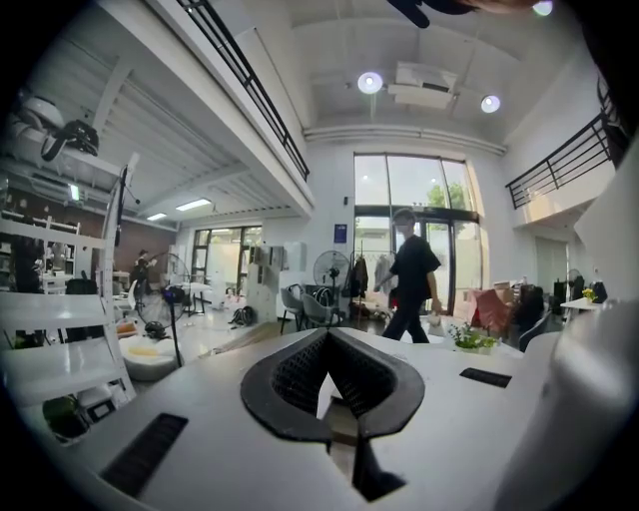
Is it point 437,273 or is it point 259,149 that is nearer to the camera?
point 259,149

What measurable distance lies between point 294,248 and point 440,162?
4.963 meters

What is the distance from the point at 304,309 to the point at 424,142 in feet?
17.251

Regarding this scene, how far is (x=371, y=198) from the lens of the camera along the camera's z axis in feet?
12.192

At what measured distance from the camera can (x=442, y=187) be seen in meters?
3.375

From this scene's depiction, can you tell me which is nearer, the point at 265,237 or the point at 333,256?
the point at 333,256

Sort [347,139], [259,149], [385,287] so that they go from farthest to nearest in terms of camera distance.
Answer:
[347,139], [385,287], [259,149]

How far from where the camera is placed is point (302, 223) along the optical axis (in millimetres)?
3764

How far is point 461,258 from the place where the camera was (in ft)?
10.267

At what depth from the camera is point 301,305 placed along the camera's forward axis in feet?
6.896

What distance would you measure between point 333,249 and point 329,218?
786mm

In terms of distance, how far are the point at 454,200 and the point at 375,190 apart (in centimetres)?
229.7

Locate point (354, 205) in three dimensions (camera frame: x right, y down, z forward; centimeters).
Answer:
(81.0, -129.1, 369.7)

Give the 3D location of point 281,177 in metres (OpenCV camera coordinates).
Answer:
(-0.670, -1.256, 2.209)

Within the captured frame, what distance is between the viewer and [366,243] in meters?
3.624

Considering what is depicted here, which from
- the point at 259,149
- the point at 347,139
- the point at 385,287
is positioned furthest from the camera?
the point at 347,139

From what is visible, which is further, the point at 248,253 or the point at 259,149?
the point at 248,253

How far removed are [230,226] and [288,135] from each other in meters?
3.401

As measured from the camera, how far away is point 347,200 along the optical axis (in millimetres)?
3657

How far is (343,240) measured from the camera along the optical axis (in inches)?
140.30

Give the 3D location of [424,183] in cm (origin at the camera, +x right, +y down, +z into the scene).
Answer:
(280.9, -201.2, 348.9)

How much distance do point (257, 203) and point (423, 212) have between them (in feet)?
14.124

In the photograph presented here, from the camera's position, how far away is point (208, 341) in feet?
6.624
